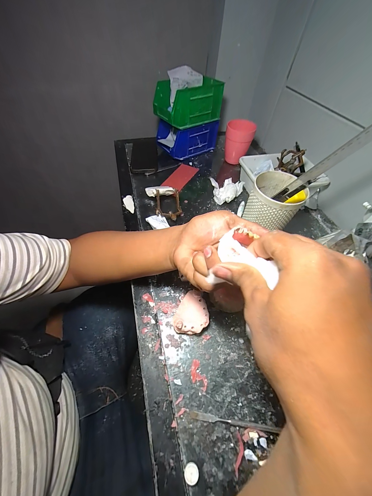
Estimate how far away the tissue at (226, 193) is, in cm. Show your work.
Endpoints: (211, 183), (244, 183)
Real size: about 8.4 cm
Size in pixels = 244 - 211 = 33 px
Focal length: about 180 px
Depth = focal length * real size / size in pixels = 180 * 8.4 / 33 = 45.8 cm
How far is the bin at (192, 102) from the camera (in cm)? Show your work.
Endpoints: (152, 102), (222, 102)
Real size: about 19.2 cm
Size in pixels = 222 - 152 = 70 px
Depth = focal length * real size / size in pixels = 180 * 19.2 / 70 = 49.4 cm
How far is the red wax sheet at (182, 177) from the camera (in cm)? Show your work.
Endpoints: (161, 185), (198, 169)
Real size: about 11.5 cm
Size in pixels = sqrt((198 - 161)^2 + (185 - 169)^2) = 40 px
Depth = focal length * real size / size in pixels = 180 * 11.5 / 40 = 51.8 cm
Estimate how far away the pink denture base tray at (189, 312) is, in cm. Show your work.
Endpoints: (192, 289), (192, 334)
Real size: about 7.3 cm
Size in pixels = 334 - 289 = 45 px
Depth = focal length * real size / size in pixels = 180 * 7.3 / 45 = 29.2 cm
